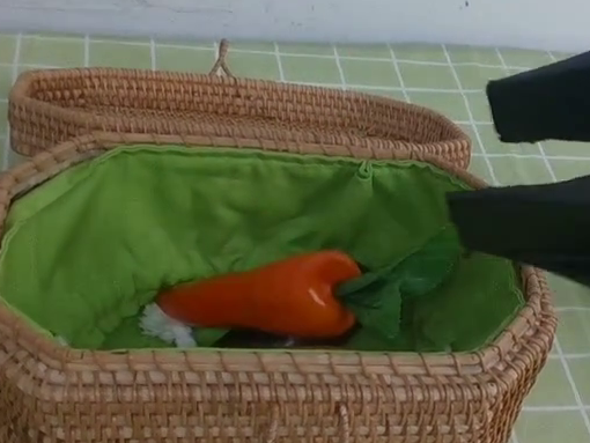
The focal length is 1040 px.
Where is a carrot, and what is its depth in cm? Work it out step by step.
Position in the image: (265, 294)
Edge pixels: (159, 294), (337, 294)
Span in pixels = 337 - 159 = 178 px
True span ≈ 9.5 cm
Distance = focal length · true span / span in pixels = 1040 · 9.5 / 178 = 55.5 cm
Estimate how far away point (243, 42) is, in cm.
82.1
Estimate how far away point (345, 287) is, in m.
0.533
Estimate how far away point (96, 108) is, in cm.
65.6
